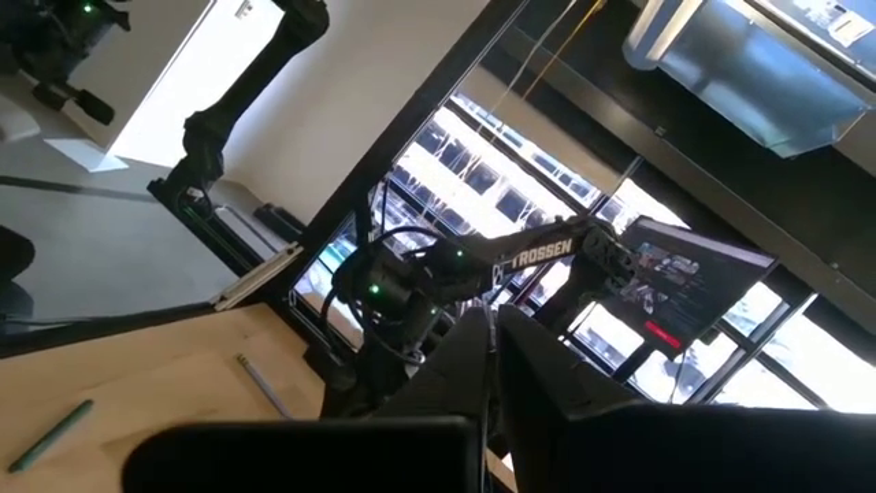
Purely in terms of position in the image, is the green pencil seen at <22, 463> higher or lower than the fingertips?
Lower
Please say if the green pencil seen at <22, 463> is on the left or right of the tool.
Left
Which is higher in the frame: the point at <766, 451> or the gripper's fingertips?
The gripper's fingertips
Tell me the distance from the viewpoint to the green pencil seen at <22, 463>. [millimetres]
~296 millimeters
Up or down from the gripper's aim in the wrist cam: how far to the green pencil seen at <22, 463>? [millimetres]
Down: 184 millimeters
